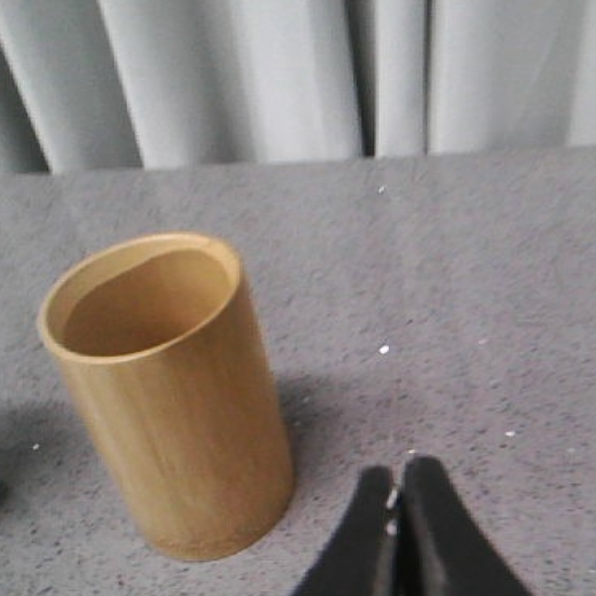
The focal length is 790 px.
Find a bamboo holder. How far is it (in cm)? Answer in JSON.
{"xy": [146, 325], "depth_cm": 36.3}
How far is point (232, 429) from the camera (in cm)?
32.8
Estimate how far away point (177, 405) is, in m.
0.304
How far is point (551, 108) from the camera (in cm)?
65.7
